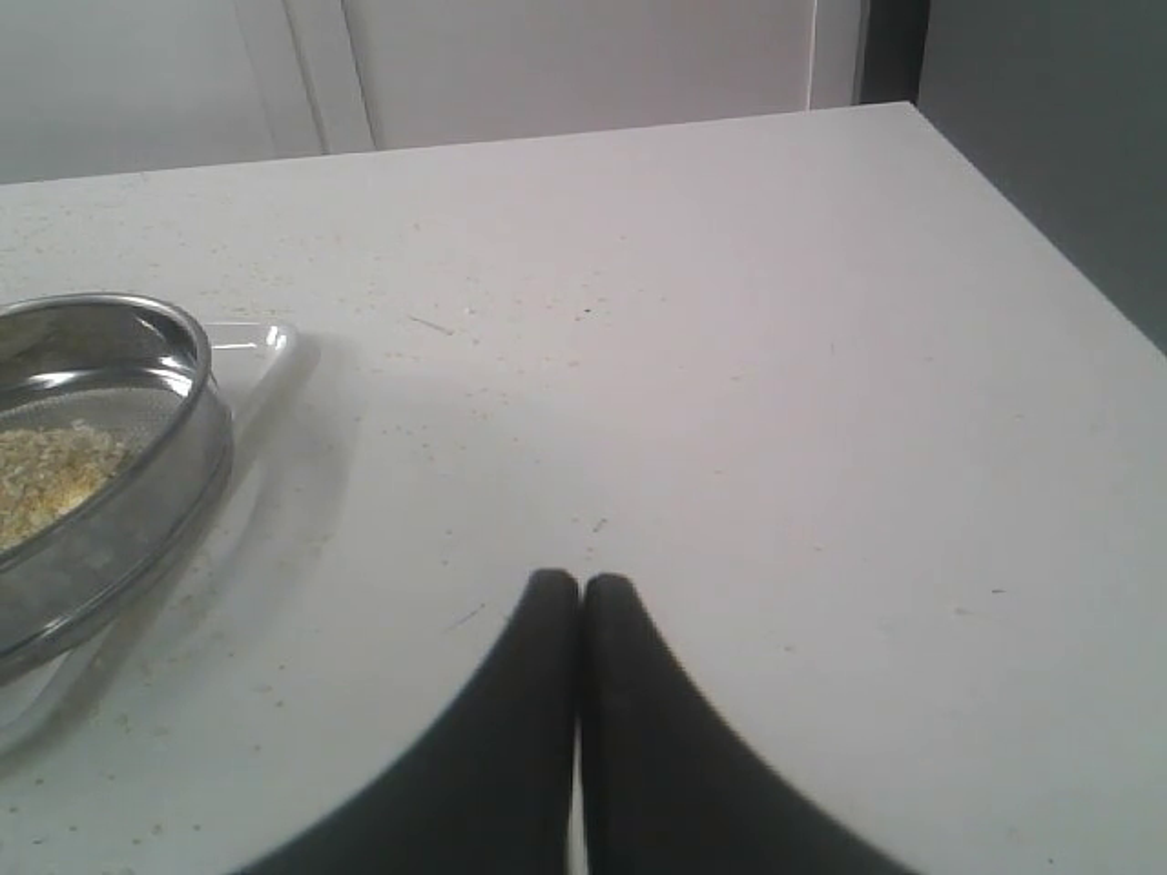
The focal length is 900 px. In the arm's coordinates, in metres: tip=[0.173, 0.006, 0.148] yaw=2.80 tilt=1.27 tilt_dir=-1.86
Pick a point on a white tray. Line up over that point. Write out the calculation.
White tray: pixel (256, 356)
Going straight down, the gripper lands: below the image
Error right in the image ≈ -0.189 m
Error up in the image ≈ 0.307 m
Image right, in the arm's axes = (cos(yaw), sin(yaw)) = (cos(2.80), sin(2.80)) = (-0.942, 0.335)
Image up, in the arm's axes = (-sin(yaw), cos(yaw)) = (-0.335, -0.942)
Move = error right × image right + error up × image up = -0.189 × (-0.942, 0.335) + 0.307 × (-0.335, -0.942) = (0.075, -0.353) m
New position = tip + move = (0.173, 0.006) + (0.075, -0.353) = (0.248, -0.347) m
Distance to move = √(0.075² + (-0.353)²) = 0.361 m
Lined up before the move (within 0.02 m)? 0.361 ≥ 0.02, so no
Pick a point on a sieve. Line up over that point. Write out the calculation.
Sieve: pixel (128, 531)
Going straight down, the gripper lands: below the image
Error right in the image ≈ -0.170 m
Error up in the image ≈ 0.141 m
Image right, in the arm's axes = (cos(yaw), sin(yaw)) = (cos(2.80), sin(2.80)) = (-0.942, 0.335)
Image up, in the arm's axes = (-sin(yaw), cos(yaw)) = (-0.335, -0.942)
Move = error right × image right + error up × image up = -0.170 × (-0.942, 0.335) + 0.141 × (-0.335, -0.942) = (0.113, -0.190) m
New position = tip + move = (0.173, 0.006) + (0.113, -0.190) = (0.286, -0.184) m
Distance to move = √(0.113² + (-0.190)²) = 0.221 m
Lined up before the move (within 0.02 m)? 0.221 ≥ 0.02, so no
